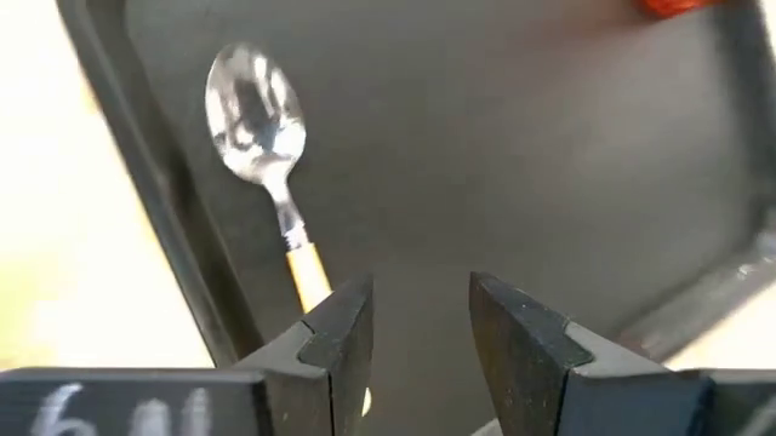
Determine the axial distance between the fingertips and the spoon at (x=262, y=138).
3.8 in along the approach axis.
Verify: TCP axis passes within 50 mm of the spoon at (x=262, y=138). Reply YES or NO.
NO.
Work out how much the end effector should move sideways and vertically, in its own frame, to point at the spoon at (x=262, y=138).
It's 2.9 in left and 1.1 in up in the gripper's frame.
